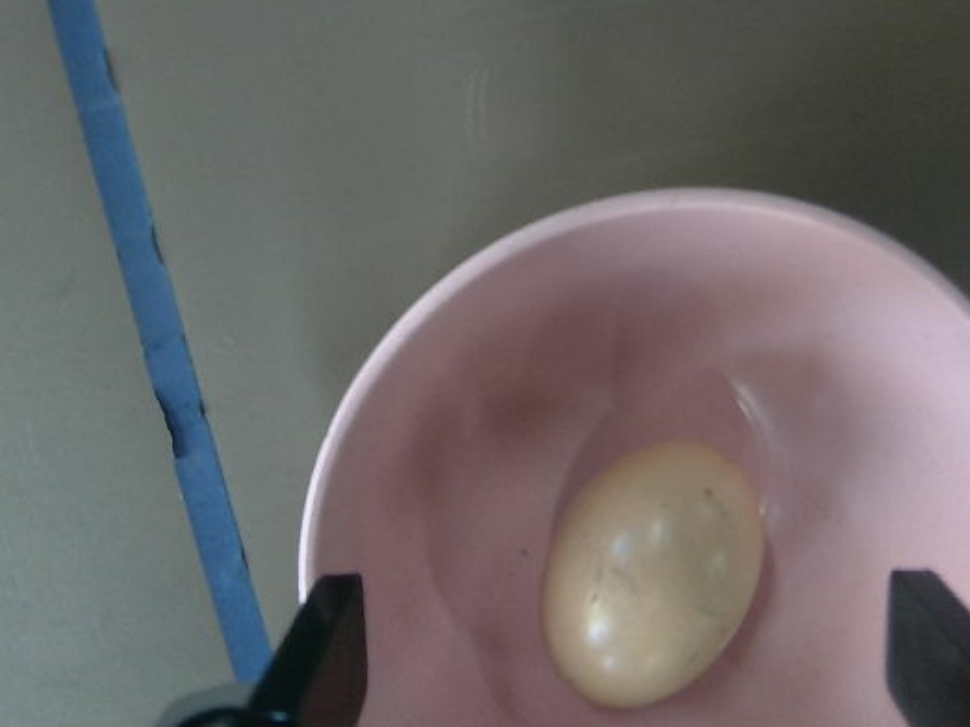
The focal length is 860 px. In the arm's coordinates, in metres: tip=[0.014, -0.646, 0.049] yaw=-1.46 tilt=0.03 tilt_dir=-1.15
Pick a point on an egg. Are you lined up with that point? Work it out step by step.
Egg: pixel (653, 561)
Going straight down, the gripper lands at: (610, 552)
Error right in the image ≈ 0.009 m
Error up in the image ≈ -0.001 m
Image right, in the arm's axes = (cos(yaw), sin(yaw)) = (cos(-1.46), sin(-1.46)) = (0.111, -0.994)
Image up, in the arm's axes = (-sin(yaw), cos(yaw)) = (0.994, 0.111)
Move = error right × image right + error up × image up = 0.009 × (0.111, -0.994) + (-0.001) × (0.994, 0.111) = (0.000, -0.009) m
New position = tip + move = (0.014, -0.646) + (0.000, -0.009) = (0.014, -0.655) m
Distance to move = √(0.000² + (-0.009)²) = 0.009 m
Lined up (within 0.02 m)? 0.009 < 0.02, so yes
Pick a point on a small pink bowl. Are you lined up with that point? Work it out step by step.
Small pink bowl: pixel (748, 323)
Going straight down, the gripper lands at: (610, 552)
Error right in the image ≈ 0.030 m
Error up in the image ≈ 0.047 m
Image right, in the arm's axes = (cos(yaw), sin(yaw)) = (cos(-1.46), sin(-1.46)) = (0.111, -0.994)
Image up, in the arm's axes = (-sin(yaw), cos(yaw)) = (0.994, 0.111)
Move = error right × image right + error up × image up = 0.030 × (0.111, -0.994) + 0.047 × (0.994, 0.111) = (0.050, -0.025) m
New position = tip + move = (0.014, -0.646) + (0.050, -0.025) = (0.064, -0.671) m
Distance to move = √(0.050² + (-0.025)²) = 0.056 m
Lined up (within 0.02 m)? 0.056 ≥ 0.02, so no
